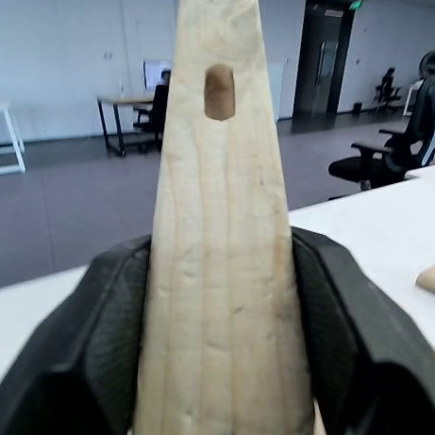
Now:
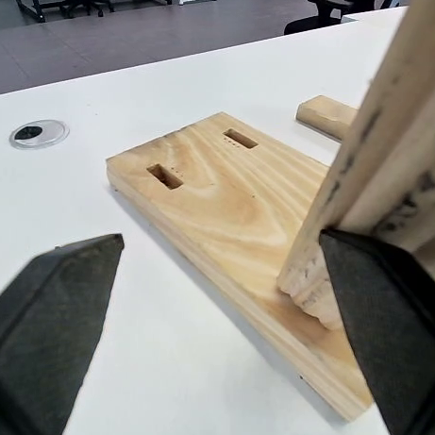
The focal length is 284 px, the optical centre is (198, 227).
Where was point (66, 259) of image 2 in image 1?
on the gripper
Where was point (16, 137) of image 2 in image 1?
hidden
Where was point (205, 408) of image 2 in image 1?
out of view
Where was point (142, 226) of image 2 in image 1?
hidden
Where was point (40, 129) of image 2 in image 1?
hidden
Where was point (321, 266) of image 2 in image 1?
out of view
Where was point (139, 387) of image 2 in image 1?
out of view
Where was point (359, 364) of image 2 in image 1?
on the gripper
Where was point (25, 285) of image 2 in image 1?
on the gripper
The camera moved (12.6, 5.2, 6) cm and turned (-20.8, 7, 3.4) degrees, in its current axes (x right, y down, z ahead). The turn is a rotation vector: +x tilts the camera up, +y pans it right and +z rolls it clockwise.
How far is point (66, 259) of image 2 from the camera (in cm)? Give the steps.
Same point in image 1: it moves with the camera, so can't triangulate
Depth by eye ≈ 6.8 cm
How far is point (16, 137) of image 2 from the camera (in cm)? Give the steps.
Same point in image 1: hidden, so can't triangulate
Depth by eye ≈ 32.4 cm
